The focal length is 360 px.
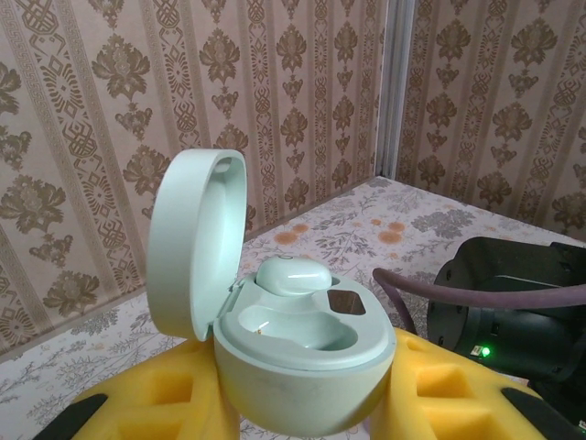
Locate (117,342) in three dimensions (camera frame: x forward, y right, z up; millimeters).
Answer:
(439, -221, -151)

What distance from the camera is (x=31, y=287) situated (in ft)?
1.475

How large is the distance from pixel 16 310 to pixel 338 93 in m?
0.634

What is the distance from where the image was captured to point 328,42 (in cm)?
65.2

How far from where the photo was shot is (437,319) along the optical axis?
21.2 cm

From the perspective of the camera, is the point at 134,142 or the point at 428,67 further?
the point at 428,67

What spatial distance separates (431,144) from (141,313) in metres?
0.676

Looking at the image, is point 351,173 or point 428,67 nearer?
point 428,67

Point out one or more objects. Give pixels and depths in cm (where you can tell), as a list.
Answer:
- lid [197, 243]
- mint charging case [311, 362]: 6.1 cm

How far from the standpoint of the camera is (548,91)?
606 mm

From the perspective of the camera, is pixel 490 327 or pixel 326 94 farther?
pixel 326 94

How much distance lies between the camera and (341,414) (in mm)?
64

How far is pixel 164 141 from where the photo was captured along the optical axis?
0.505m

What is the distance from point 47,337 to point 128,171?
0.238m

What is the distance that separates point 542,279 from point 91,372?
0.445m

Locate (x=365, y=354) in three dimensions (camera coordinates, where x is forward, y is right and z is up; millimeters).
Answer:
(65, 13, -24)

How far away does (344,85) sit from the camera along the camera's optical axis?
72.2cm

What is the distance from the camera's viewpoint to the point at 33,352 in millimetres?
427
